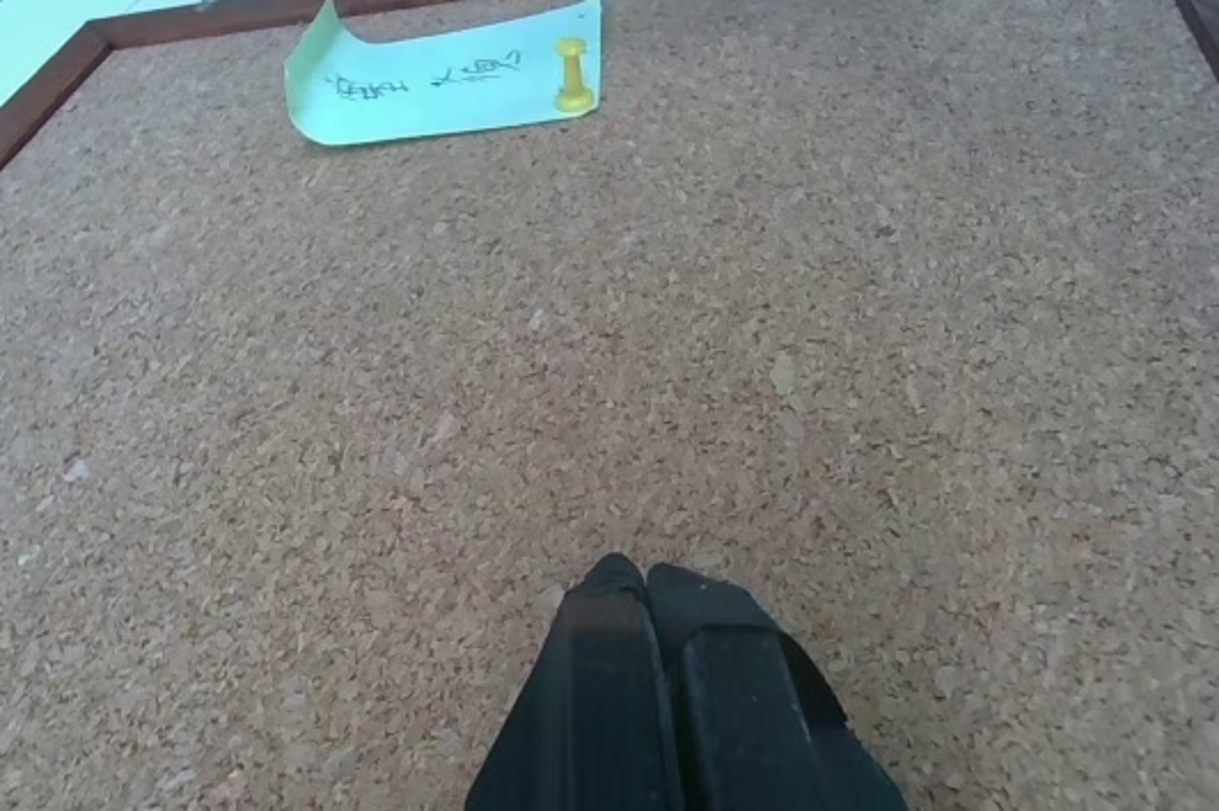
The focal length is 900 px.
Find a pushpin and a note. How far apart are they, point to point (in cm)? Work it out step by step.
Pushpin: at (576, 99), depth ≈ 18.2 cm
Note: at (493, 76), depth ≈ 19.6 cm
Offset in the image plane ≈ 2.2 cm
Depth offset = 19.6 - 18.2 = 1.4 cm
Total distance = √(offset in the image plane² + depth offset²) = √(2.2² + 1.4²) = 2.6 cm
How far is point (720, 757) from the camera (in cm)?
6.8
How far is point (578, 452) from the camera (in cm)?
12.4
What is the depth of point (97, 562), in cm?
12.8
